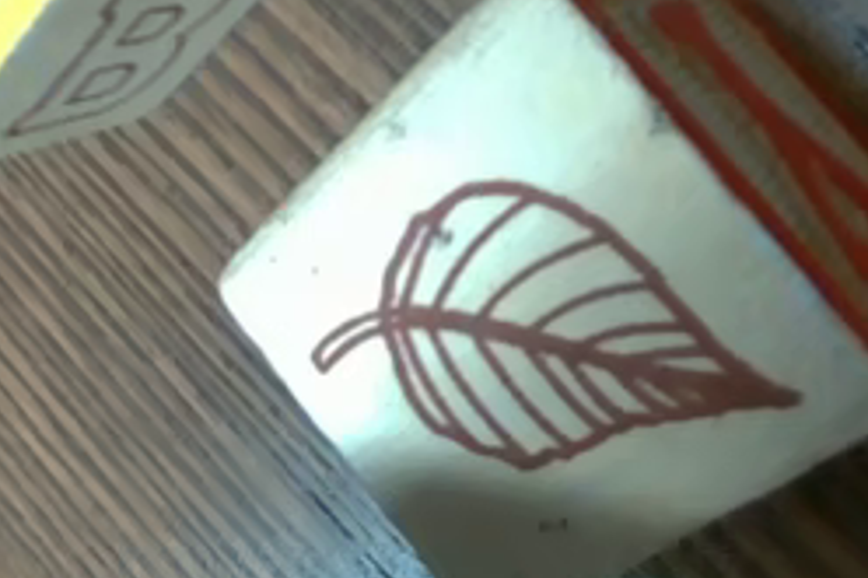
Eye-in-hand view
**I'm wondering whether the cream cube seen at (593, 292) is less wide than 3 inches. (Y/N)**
Y

